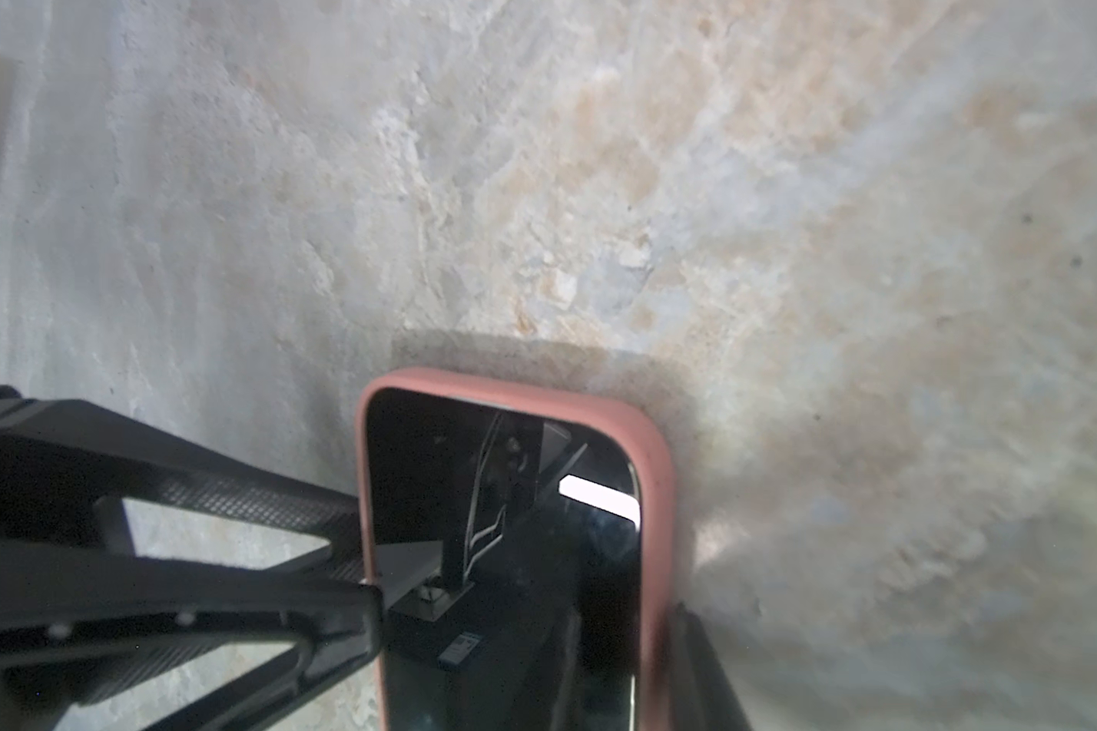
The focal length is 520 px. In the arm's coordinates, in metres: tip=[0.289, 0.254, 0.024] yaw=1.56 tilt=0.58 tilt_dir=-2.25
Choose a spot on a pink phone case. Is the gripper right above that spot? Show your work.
Pink phone case: at (611, 417)
Where the gripper would land: (620, 642)
Offset right in the image ~ -0.001 m
Offset up in the image ~ 0.040 m
Image right, in the arm's axes = (cos(yaw), sin(yaw)) = (cos(1.56), sin(1.56)) = (0.011, 1.000)
Image up, in the arm's axes = (-sin(yaw), cos(yaw)) = (-1.000, 0.011)
Move = offset right * image right + offset up * image up = -0.001 * (0.011, 1.000) + 0.040 * (-1.000, 0.011) = (-0.040, -0.001) m
Target = tip + move = (0.289, 0.254) + (-0.040, -0.001) = (0.249, 0.253) m
Length of the move = sqrt((-0.040)**2 + (-0.001)**2) = 0.040 m
Lined up (within 0.02 m)? 0.040 >= 0.02, so no
